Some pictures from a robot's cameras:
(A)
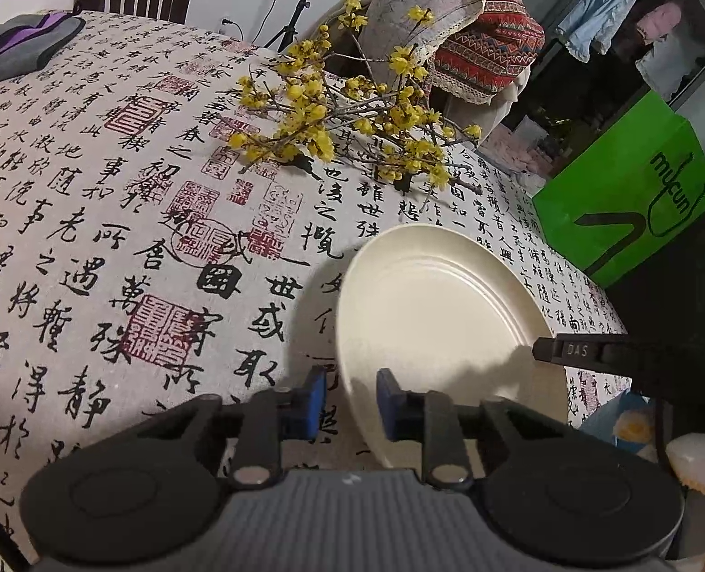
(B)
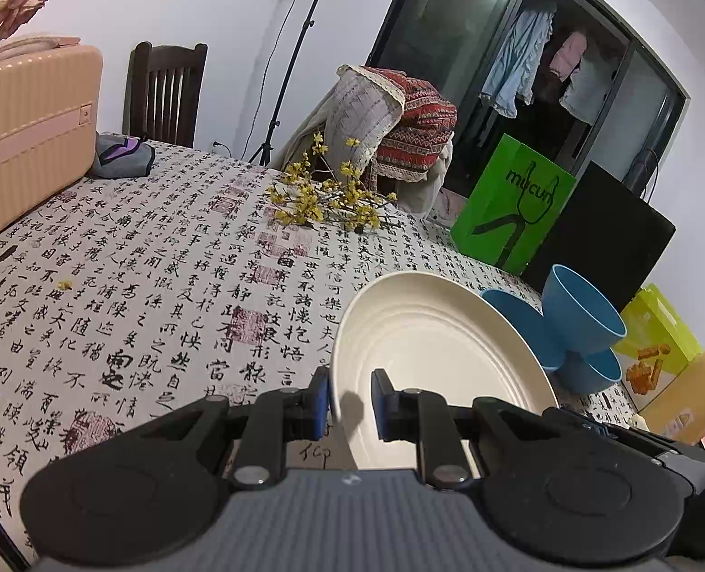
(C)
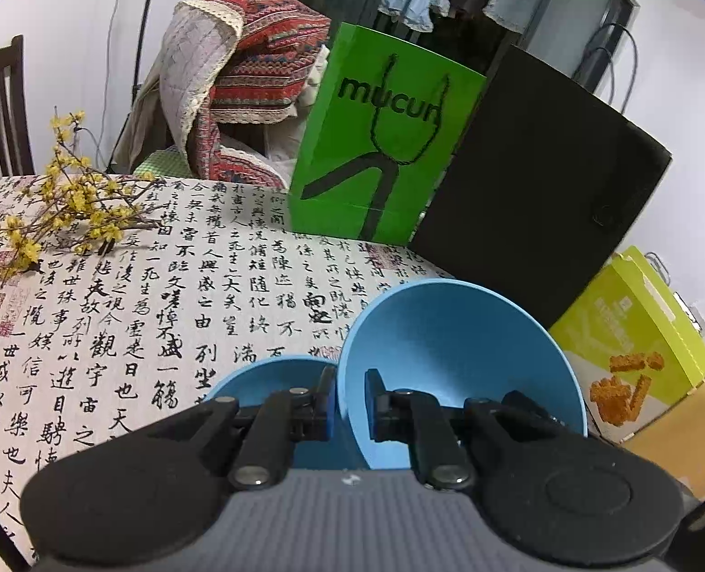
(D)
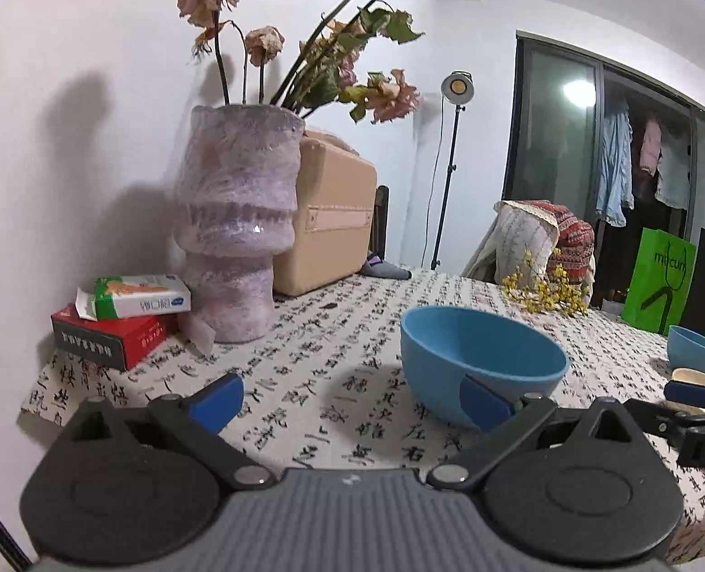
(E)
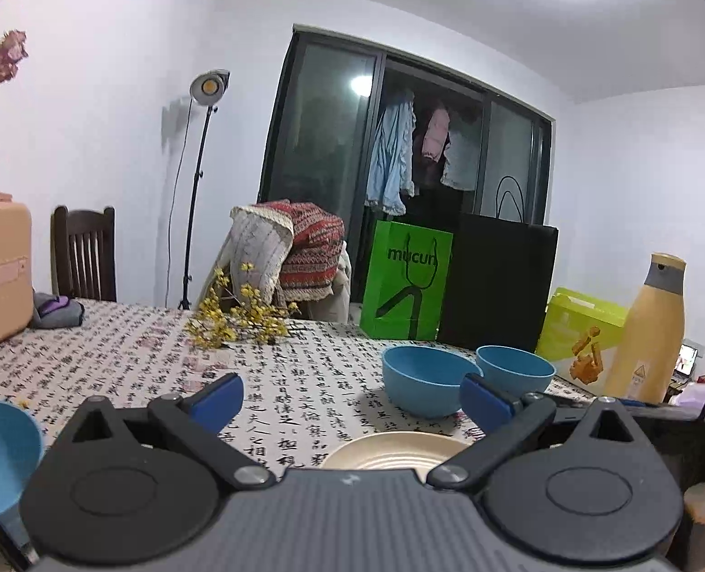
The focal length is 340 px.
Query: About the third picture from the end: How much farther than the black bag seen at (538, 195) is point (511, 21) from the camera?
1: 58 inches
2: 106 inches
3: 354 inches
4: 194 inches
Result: 1
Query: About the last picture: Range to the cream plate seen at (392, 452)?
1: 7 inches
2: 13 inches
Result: 2
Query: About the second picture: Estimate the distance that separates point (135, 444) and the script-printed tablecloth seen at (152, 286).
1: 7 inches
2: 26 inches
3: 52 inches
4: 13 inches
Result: 4
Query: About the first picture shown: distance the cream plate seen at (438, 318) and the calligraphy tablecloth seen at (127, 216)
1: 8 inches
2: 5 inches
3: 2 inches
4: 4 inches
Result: 1
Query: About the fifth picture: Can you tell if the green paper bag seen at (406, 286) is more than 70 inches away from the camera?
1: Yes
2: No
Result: 2
